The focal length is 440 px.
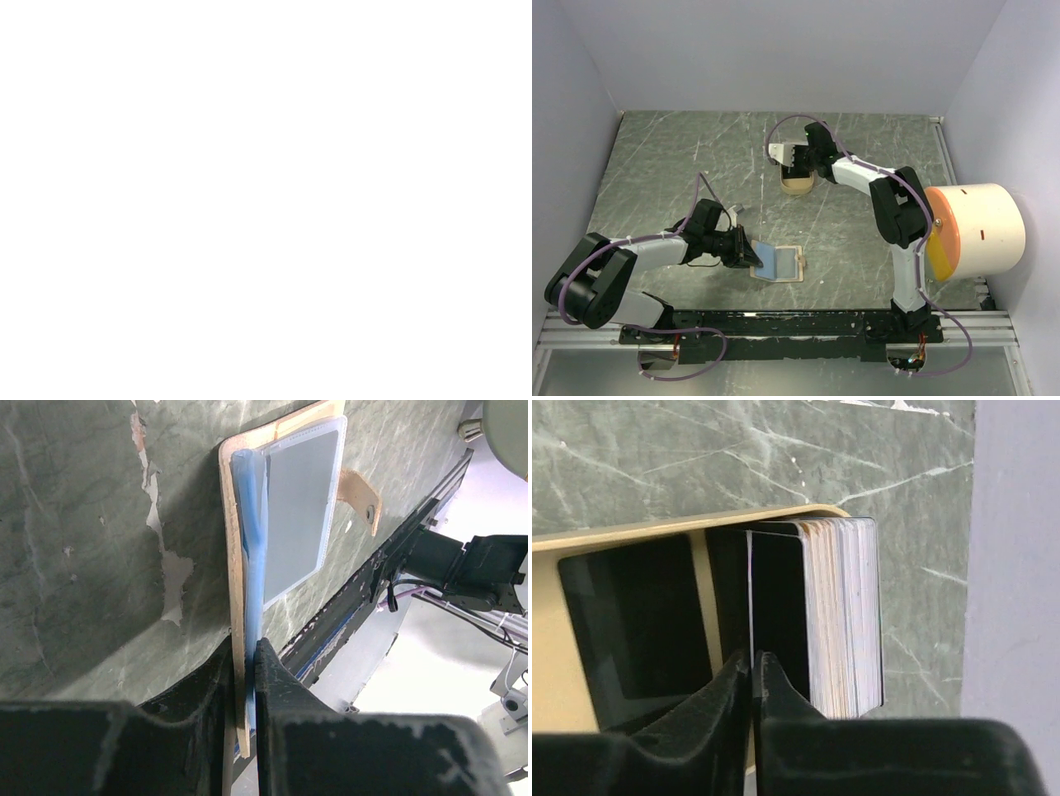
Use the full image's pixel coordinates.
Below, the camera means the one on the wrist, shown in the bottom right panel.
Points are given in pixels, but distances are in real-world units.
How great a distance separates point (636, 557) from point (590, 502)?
0.085 feet

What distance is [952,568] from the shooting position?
1.110ft

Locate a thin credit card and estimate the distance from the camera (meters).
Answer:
(750, 593), 0.177 meters

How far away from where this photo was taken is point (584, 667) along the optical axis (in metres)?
0.161

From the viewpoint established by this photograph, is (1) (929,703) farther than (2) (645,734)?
Yes

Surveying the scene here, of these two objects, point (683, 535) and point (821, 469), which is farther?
point (821, 469)

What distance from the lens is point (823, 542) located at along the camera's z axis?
162 millimetres

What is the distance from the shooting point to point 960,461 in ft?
1.066

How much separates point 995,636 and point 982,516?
0.307 ft

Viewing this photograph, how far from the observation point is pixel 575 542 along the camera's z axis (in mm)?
138

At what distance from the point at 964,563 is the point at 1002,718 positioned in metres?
0.130

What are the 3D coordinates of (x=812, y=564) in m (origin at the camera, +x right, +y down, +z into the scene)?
(0.006, -0.012, 0.160)

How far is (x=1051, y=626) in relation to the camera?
1.061 feet

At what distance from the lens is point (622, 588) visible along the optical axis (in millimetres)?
166

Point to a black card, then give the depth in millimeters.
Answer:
[638, 618], 172 millimeters

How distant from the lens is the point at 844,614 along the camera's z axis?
0.174m

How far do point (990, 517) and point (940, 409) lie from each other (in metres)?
0.091

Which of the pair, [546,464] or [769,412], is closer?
[546,464]

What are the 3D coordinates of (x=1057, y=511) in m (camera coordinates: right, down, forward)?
(0.177, -0.059, 0.307)
